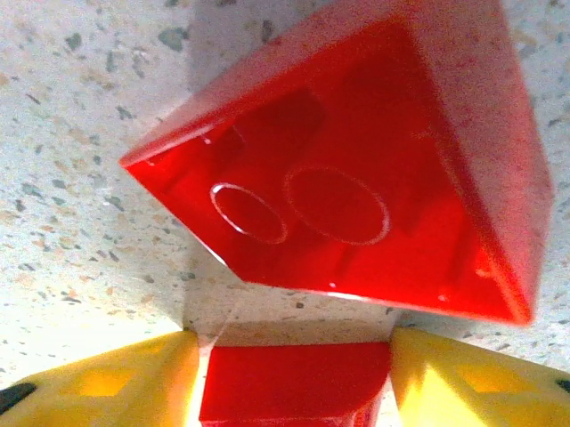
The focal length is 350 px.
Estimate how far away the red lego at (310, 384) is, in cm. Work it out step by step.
Actual span ≈ 4.3 cm
Edges: (206, 384), (383, 384)
Span in pixels = 383 − 206 = 177 px
Depth = focal length × actual span ÷ span in pixels = 350 × 4.3 ÷ 177 = 8.5 cm
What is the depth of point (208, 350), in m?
0.094
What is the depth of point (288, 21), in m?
0.050
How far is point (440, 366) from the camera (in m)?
0.068
